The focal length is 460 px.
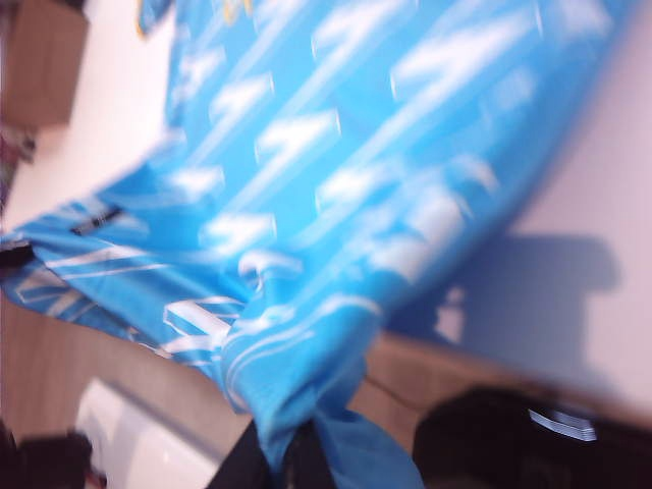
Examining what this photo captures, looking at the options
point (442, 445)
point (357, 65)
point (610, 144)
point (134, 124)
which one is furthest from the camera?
point (134, 124)

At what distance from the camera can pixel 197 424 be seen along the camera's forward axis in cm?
40.9

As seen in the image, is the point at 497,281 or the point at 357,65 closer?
the point at 497,281

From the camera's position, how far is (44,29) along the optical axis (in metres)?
0.718

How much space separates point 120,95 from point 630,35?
58.7cm

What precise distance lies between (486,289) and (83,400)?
0.515 metres

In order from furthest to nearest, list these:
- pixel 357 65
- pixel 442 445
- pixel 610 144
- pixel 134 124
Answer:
pixel 134 124, pixel 357 65, pixel 442 445, pixel 610 144

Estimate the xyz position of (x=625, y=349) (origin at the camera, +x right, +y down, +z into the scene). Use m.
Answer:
(0.123, 0.045, 0.195)

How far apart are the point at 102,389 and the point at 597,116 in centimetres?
53.8

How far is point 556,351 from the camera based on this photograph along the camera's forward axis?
213 mm

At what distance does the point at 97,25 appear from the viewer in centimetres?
72.7

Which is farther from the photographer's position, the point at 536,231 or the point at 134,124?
the point at 134,124

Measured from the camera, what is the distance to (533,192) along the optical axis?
0.229m

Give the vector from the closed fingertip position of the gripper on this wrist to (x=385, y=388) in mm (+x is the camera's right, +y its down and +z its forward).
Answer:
(41, 49, 179)

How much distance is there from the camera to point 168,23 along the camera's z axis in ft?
1.780

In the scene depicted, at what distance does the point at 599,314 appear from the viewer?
20.3 cm

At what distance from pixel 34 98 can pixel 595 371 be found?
0.832 meters

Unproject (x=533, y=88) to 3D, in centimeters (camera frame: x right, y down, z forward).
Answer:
(9.9, -7.6, 22.8)

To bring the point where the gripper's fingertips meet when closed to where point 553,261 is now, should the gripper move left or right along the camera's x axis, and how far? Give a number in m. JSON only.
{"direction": "right", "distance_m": 0.113}

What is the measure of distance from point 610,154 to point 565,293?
2.58 inches

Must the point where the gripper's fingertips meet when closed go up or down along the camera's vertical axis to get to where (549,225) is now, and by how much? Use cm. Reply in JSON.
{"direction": "up", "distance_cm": 4.5}

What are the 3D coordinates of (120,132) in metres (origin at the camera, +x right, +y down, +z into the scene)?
(-0.271, -0.142, 0.599)

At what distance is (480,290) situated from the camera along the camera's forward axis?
240 millimetres

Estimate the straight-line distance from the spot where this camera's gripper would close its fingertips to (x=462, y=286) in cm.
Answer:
17.0

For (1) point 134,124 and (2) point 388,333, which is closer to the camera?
(2) point 388,333

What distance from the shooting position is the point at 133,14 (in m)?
0.623

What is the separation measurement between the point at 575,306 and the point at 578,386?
3.5 centimetres
